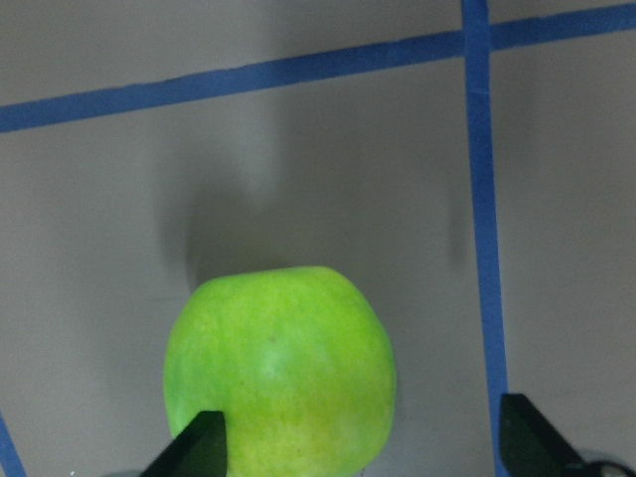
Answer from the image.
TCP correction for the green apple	25 millimeters to the left and 22 millimeters up
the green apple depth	152 millimeters
